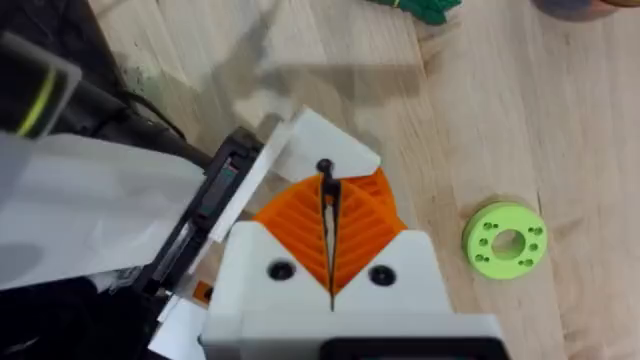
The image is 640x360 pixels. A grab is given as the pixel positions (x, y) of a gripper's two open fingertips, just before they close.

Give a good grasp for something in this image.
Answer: [[467, 271], [501, 237]]

